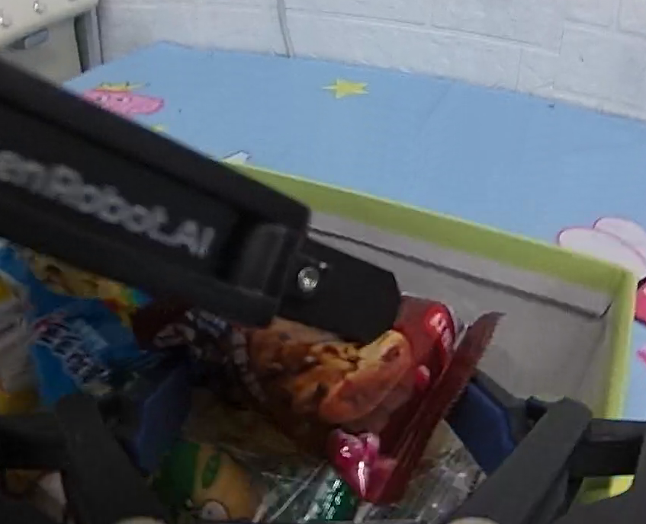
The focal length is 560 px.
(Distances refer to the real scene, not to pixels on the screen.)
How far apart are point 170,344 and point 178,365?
14 mm

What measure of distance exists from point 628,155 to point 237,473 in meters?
0.453

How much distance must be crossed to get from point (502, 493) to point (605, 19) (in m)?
0.547

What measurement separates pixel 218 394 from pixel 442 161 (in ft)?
1.078

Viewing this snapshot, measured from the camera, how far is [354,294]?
11.7 centimetres

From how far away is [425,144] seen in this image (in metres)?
0.450

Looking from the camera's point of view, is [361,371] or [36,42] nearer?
[361,371]

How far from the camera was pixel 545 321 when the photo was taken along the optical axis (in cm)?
19.5

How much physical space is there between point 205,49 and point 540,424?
67.8 cm

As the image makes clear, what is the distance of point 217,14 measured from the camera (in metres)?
0.646

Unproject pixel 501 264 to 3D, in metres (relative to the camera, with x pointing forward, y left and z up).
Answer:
(0.193, -0.063, -0.001)

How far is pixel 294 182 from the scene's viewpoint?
0.219m

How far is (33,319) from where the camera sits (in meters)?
0.166

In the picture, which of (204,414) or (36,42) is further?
(36,42)

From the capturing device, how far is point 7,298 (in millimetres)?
186

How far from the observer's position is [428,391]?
124 mm

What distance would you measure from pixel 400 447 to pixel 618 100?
0.525 metres

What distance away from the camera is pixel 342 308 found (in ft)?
0.380

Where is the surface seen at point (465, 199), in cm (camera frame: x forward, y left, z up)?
(38.2, -9.8, 4.3)

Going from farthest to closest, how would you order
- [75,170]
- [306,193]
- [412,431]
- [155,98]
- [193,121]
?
[155,98] → [193,121] → [306,193] → [412,431] → [75,170]

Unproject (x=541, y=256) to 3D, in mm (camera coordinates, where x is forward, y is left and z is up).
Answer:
(185, -75, 1)

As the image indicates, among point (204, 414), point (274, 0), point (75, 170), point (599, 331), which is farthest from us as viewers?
point (274, 0)

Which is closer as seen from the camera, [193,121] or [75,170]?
[75,170]
